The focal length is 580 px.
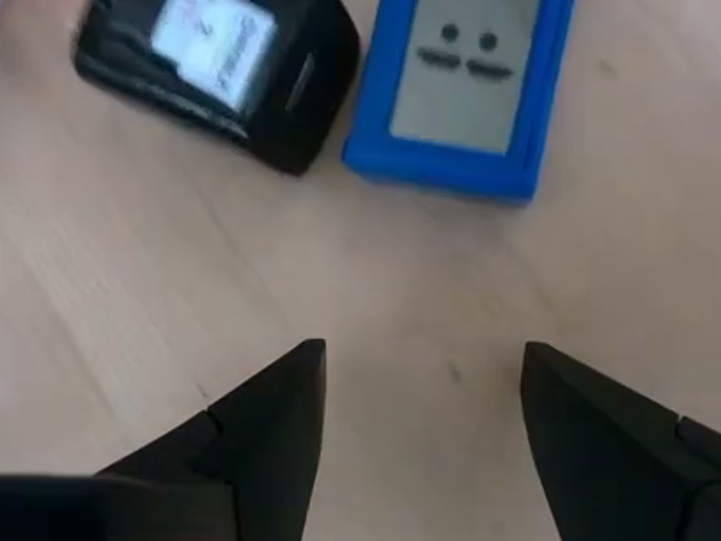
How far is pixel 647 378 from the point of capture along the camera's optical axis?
0.347ft

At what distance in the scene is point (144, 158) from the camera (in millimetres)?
131

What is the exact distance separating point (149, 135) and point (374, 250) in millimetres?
59

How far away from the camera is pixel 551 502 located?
9.2cm

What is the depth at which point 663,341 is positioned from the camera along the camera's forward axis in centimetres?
10.5

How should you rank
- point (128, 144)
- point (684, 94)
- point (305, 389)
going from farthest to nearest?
1. point (128, 144)
2. point (684, 94)
3. point (305, 389)

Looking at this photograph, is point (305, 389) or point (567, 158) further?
point (567, 158)

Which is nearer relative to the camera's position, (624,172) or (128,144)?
(624,172)

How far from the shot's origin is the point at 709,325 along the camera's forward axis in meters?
0.103

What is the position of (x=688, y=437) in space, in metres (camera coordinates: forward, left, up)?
(0.068, -0.039, -0.020)

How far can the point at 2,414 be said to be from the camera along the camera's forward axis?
0.454 ft

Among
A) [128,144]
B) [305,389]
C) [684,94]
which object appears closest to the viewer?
[305,389]

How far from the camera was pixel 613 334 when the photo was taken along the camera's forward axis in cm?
10.7

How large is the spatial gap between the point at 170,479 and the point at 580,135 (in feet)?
0.304

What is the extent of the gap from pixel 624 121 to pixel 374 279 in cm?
5.7

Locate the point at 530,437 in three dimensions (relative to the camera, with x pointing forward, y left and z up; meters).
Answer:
(0.100, -0.030, -0.029)

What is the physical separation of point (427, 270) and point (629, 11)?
0.206 ft

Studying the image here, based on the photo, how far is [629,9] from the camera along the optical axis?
0.107 metres

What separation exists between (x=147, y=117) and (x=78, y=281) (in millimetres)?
41

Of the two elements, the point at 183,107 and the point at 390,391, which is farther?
the point at 390,391

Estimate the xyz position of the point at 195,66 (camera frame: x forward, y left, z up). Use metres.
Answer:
(0.093, 0.027, 0.033)

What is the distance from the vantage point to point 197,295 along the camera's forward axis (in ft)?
0.417

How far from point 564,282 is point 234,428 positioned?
6.9 cm
